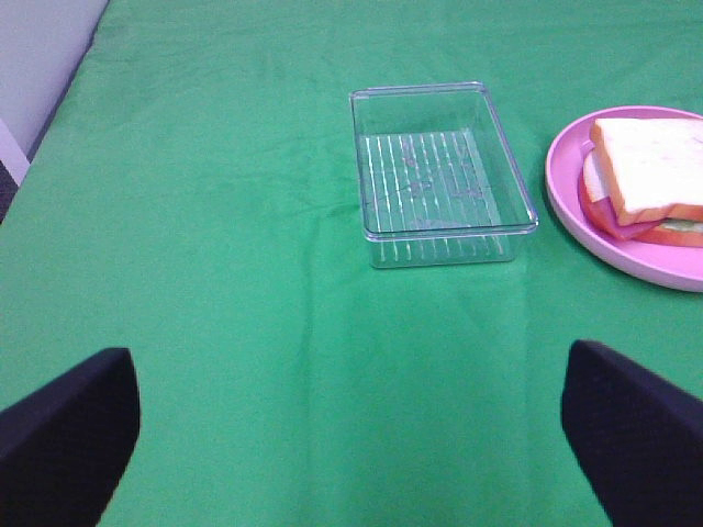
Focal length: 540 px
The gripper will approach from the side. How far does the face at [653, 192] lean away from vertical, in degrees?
84
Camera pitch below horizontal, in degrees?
52
